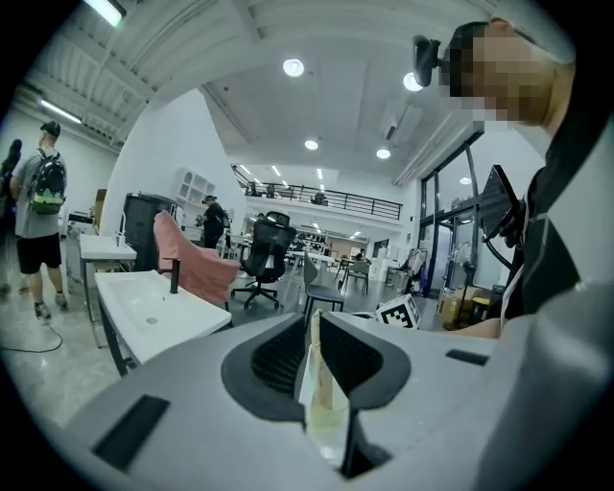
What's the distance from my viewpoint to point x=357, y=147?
5120 mm

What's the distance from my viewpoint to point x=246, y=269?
1549 mm

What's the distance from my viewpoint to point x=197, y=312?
482 mm

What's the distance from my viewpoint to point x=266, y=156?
6673 mm

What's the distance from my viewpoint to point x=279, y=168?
7280 mm

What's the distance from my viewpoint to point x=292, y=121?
4468 mm

